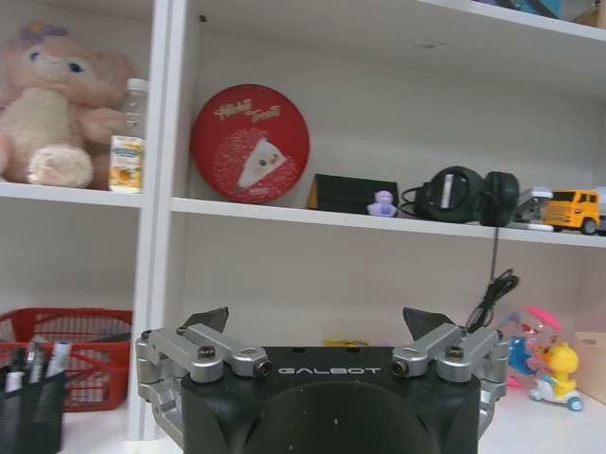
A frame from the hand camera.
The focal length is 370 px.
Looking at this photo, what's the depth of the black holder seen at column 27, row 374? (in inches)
18.9
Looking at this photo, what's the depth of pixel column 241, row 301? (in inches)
30.3
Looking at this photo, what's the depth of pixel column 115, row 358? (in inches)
22.1
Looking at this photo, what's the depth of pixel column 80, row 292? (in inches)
27.6
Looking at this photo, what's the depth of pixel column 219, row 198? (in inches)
28.4
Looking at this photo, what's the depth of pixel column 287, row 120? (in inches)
26.8
